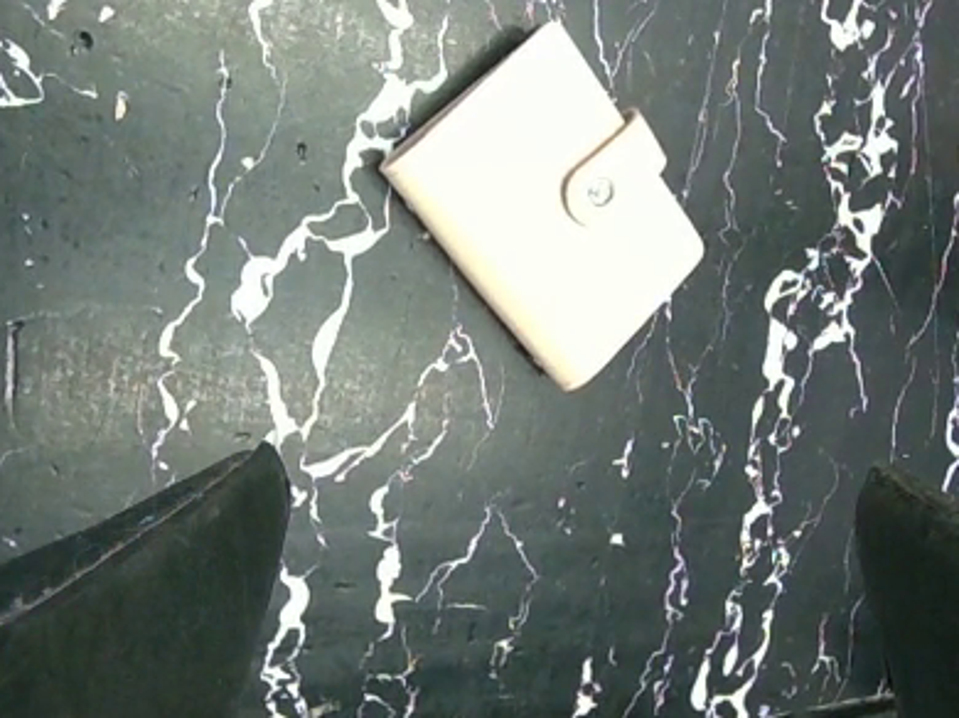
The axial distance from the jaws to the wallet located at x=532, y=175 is 16 cm.
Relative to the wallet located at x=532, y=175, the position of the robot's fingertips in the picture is lower.
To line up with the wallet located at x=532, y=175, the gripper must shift left.
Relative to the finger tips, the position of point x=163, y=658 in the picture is lower.
